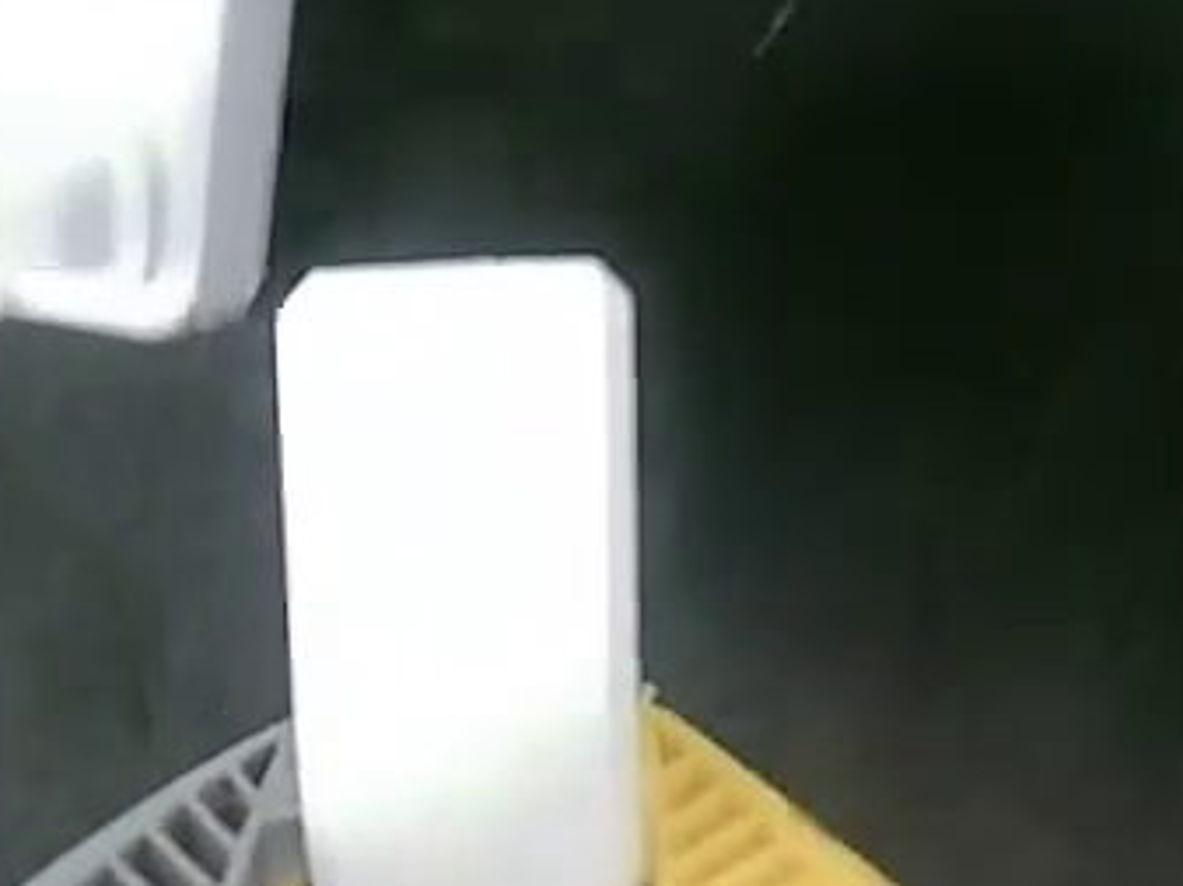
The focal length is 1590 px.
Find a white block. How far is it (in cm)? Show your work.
Position in the image: (456, 397)
Opposite edges: (295, 690), (638, 682)
Size in the image = √((638 − 295)² + (690 − 682)²) = 343 px
Real size ≈ 2.3 cm
Depth = focal length × real size / size in the image = 1590 × 2.3 / 343 = 10.7 cm
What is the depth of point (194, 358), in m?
0.158
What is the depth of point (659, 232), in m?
0.146
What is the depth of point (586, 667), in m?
0.107
